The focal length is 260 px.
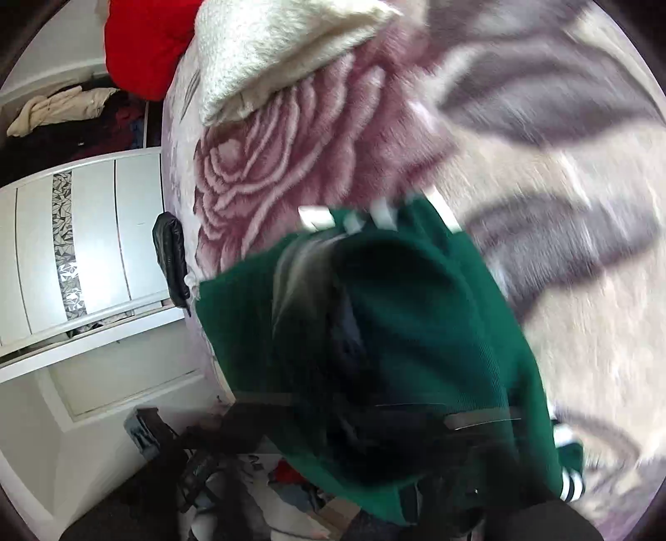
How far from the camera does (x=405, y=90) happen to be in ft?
0.500

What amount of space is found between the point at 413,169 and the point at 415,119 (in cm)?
4.0

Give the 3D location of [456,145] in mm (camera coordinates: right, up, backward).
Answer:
(86, 96, -144)

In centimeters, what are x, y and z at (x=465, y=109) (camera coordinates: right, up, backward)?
(9.2, 12.1, -12.9)

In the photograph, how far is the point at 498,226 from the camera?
141 millimetres

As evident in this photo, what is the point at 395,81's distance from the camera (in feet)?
0.505

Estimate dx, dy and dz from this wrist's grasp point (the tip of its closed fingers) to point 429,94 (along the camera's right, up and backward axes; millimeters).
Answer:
(71, 177, -12)

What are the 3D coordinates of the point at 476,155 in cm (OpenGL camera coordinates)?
(9.6, 8.6, -13.7)

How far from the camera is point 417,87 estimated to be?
145 millimetres

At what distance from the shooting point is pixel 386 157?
0.185 meters

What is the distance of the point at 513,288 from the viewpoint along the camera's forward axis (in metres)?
0.141

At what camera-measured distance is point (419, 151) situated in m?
0.165

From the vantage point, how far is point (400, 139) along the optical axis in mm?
172

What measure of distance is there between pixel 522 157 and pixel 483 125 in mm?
34

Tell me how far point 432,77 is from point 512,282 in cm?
15.7

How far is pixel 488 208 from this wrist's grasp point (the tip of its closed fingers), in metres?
0.135

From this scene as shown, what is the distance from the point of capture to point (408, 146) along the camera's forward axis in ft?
0.555

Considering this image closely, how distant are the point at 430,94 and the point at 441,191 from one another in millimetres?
77

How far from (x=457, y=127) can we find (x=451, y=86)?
1.33 inches
